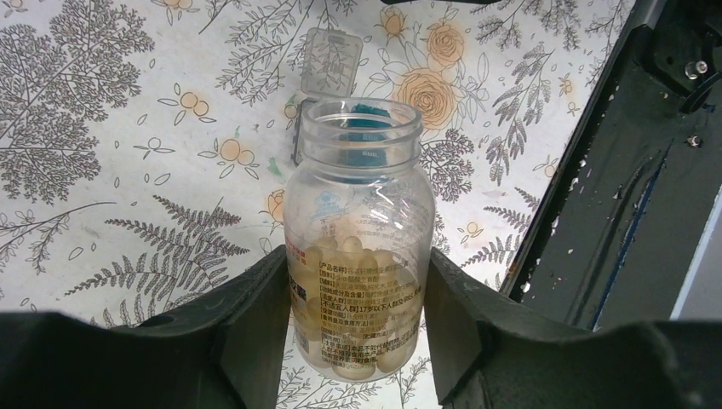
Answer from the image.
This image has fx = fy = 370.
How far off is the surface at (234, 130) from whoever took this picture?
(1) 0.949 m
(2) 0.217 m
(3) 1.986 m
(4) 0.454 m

(2)

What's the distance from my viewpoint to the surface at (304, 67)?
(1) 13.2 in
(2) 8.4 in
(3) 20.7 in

(2)

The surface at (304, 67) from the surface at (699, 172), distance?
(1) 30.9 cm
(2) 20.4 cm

(1)

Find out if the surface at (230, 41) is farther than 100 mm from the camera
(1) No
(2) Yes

(2)

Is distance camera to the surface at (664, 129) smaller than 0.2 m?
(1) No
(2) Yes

(1)

